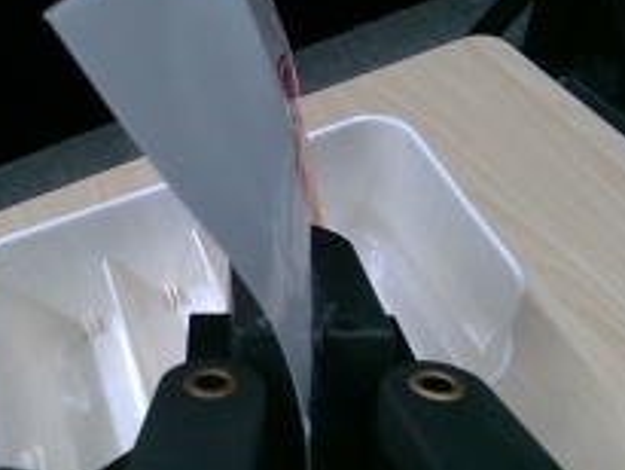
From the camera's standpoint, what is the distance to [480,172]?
17.84 inches

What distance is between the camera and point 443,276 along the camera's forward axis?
14.13 inches

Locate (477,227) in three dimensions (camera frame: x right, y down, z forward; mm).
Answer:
(73, -4, 312)

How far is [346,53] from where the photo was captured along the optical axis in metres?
1.391

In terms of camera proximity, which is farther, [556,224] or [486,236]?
[556,224]

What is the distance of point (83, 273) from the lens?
0.345m

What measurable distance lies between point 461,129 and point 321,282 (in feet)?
1.339

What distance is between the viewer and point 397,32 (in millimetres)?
1437

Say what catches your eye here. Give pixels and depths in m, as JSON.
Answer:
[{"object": "tray", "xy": [16, 273], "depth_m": 0.321}]

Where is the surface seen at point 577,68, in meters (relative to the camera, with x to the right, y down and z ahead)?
(0.543, -0.346, 1.455)

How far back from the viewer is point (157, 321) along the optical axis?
37.7 centimetres

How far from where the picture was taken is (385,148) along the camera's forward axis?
0.360m

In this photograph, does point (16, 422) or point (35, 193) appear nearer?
point (16, 422)

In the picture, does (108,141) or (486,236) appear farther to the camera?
(108,141)

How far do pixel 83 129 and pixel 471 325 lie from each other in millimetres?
1040

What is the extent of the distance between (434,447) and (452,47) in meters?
0.507

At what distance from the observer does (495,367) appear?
31.3 centimetres
